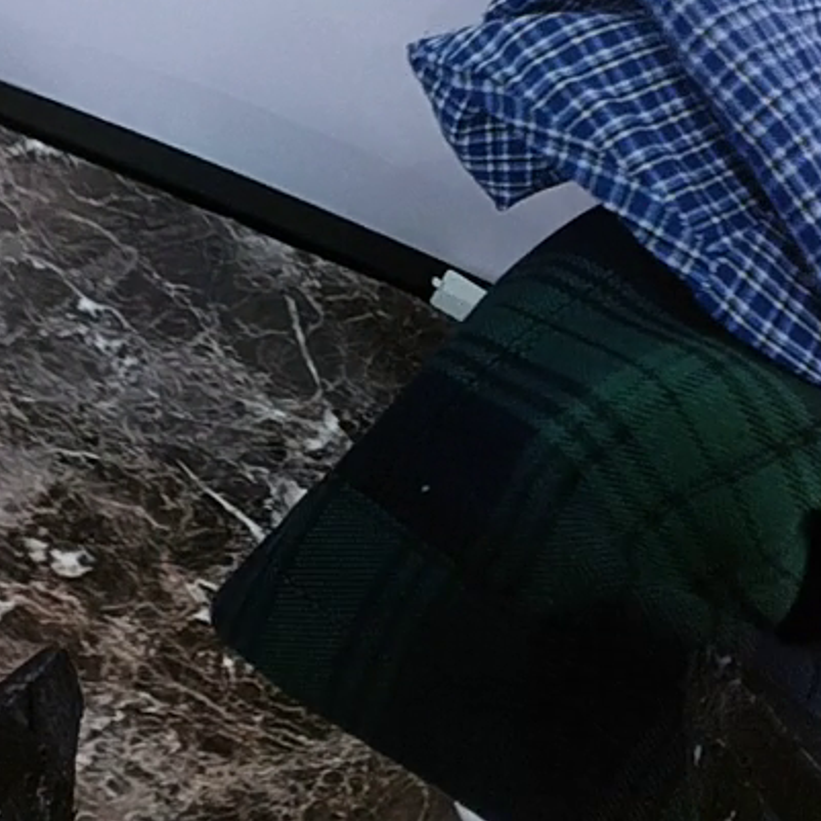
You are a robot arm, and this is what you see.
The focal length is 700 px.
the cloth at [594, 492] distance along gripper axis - 0.023 m
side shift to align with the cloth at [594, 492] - right by 0.034 m
